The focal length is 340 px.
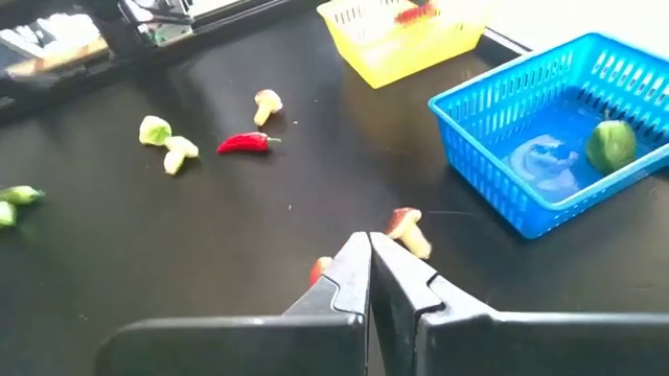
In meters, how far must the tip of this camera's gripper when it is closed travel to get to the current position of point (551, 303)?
0.151

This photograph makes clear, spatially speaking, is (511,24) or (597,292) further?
(511,24)

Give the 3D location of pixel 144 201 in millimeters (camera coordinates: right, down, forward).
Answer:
(-177, 11, 304)

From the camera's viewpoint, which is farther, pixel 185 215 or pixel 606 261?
pixel 185 215

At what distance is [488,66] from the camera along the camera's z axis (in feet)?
1.127

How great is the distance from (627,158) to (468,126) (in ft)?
0.347

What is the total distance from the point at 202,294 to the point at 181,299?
1.6 centimetres

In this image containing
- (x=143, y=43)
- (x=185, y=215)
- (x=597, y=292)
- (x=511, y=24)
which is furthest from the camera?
(x=143, y=43)

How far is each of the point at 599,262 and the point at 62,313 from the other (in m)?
0.367

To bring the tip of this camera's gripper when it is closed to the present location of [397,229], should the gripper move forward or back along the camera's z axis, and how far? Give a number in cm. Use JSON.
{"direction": "forward", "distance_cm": 11.6}

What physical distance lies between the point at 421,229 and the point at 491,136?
10.3 cm

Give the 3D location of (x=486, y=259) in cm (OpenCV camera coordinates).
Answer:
(9.4, 4.6, 22.0)

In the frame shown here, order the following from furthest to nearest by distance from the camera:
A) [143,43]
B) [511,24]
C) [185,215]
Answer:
[143,43] → [511,24] → [185,215]

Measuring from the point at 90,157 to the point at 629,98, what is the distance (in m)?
0.496

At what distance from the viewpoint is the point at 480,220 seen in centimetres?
23.8

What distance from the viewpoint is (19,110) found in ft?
1.448

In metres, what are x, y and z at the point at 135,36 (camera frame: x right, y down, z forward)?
(-0.272, -0.202, 0.444)

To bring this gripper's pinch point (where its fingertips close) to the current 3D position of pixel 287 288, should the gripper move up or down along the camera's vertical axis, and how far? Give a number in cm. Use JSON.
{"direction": "down", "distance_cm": 4.9}

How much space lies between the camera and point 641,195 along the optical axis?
0.230 meters

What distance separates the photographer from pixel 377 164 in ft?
0.941

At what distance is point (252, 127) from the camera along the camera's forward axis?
0.346 meters

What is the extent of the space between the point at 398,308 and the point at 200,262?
0.719 ft

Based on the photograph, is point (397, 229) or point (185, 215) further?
point (185, 215)

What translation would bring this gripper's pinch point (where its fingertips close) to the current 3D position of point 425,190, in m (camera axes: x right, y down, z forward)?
(0.055, -0.017, 0.153)

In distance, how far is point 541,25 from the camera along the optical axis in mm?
351

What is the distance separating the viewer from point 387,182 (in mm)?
273

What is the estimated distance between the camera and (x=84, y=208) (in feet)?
1.022
